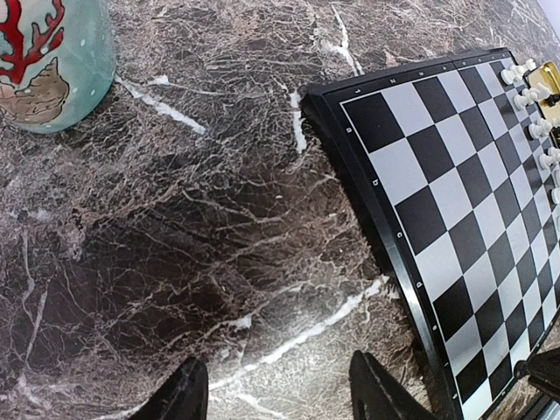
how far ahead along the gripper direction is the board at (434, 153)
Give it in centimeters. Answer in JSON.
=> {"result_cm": 10.7}
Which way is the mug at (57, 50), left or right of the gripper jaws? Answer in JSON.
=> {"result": "left"}
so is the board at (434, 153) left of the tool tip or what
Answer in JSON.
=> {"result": false}
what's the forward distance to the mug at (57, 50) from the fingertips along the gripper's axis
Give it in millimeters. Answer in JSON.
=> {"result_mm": 36}
